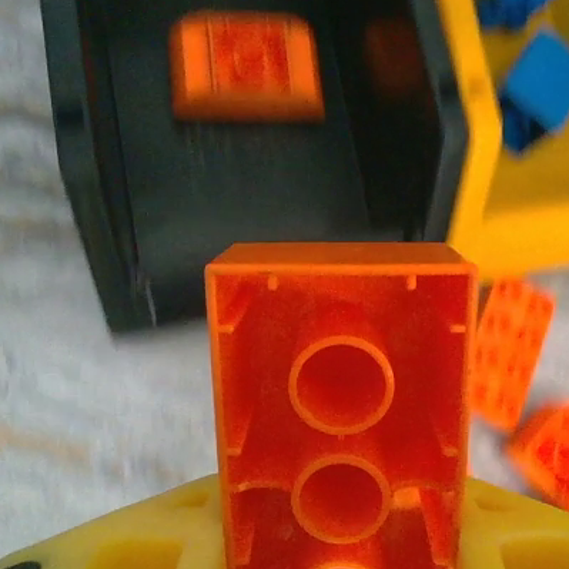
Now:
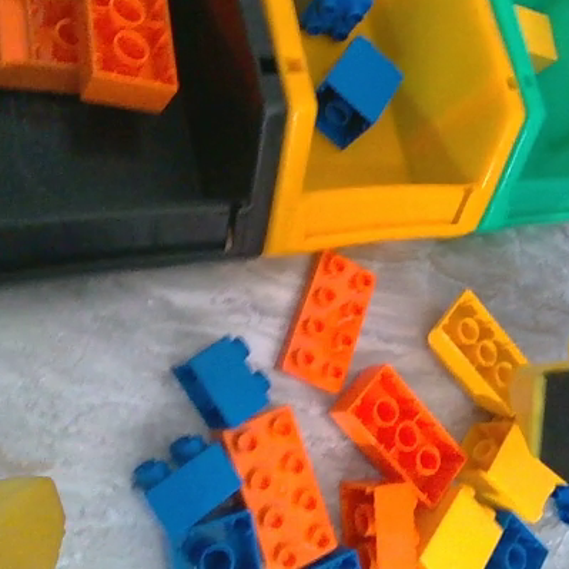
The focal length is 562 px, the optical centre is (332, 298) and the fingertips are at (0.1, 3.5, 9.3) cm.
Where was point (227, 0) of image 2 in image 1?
[398, 12]
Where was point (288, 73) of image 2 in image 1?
[471, 94]
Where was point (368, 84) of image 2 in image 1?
[552, 88]
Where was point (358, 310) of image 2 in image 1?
[536, 338]
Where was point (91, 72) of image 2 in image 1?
[267, 99]
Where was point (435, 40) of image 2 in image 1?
out of view
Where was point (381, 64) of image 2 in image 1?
[568, 63]
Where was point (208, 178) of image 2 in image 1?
[373, 196]
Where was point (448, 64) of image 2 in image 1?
out of view
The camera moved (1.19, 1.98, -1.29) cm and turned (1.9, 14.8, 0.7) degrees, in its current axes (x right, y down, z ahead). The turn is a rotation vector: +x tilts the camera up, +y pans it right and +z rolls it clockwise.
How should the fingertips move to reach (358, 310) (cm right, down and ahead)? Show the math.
In image 1: (536, 338)
Lens distortion: small
Without the rotation = (536, 338) rotated by (-1.9, -14.8, -0.7) degrees = (384, 353)
Shift in y = 353 - 310 = 43 px
Pixels from centre = 353 - 298 = 55 px
Depth = (focal length · move down - pixels from centre · move ahead) / shift = (562 · 1.98 - 55 · (-1.29)) / 43 = (1112.76 - (-70.95)) / 43 = 1183.71 / 43 = 27.5 cm
Right of the camera = (x - centre x) · depth / focal length = (358 - 332) · 27.5 / 562 = 1.3 cm
Down from the camera = (y - centre y) · depth / focal length = (310 - 298) · 27.5 / 562 = 0.6 cm
Offset = (right, down, depth) - fingertips = (1.3, 0.6, 27.5) - (0.1, 3.5, 9.3) = (1.2, -2.9, 18.2) cm
If I closed now, would that point be between the fingertips? no
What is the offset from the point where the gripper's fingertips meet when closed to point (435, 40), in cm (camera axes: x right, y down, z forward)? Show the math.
In image 1: out of view, so can't triangulate
Depth by eye ≈ 28.4 cm
Right of the camera ≈ 5.3 cm
Down from the camera ≈ -13.2 cm
Offset = (right, down, depth) - fingertips = (5.3, -13.2, 28.4) - (0.1, 3.5, 9.3) = (5.2, -16.7, 19.1) cm
If I closed now, would that point be between the fingertips? no
